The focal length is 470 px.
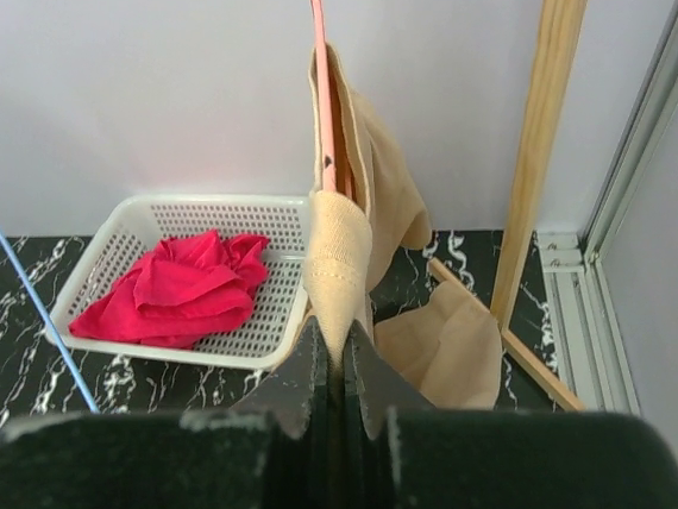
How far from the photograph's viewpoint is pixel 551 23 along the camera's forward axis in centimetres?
29.1

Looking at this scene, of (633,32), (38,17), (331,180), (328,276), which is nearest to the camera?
(328,276)

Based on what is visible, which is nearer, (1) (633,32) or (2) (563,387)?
(1) (633,32)

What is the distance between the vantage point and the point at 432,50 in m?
0.506

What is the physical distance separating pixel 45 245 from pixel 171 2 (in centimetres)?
58.5

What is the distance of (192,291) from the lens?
0.631 meters

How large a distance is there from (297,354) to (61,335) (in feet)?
2.013

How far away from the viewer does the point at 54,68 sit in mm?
575

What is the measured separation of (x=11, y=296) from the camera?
80.4 centimetres

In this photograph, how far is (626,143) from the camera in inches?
21.91

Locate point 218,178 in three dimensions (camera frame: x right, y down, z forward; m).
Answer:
(-0.181, -0.113, 0.703)

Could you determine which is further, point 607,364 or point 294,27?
point 607,364

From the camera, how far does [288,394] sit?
8.4 centimetres

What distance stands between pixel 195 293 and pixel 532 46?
50.1cm

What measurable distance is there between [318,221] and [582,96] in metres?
0.508

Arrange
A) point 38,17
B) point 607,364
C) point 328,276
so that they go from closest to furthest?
point 328,276 → point 38,17 → point 607,364

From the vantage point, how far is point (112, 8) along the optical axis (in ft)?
1.662

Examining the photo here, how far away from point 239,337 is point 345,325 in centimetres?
57.1

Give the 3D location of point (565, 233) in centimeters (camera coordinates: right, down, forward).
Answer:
(34.4, -3.1, 70.2)

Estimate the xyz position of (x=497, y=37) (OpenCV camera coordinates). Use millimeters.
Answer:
(166, -226, 485)

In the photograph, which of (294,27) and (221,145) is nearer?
(294,27)

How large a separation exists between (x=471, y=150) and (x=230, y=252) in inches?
14.78

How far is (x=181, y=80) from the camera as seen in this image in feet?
1.868
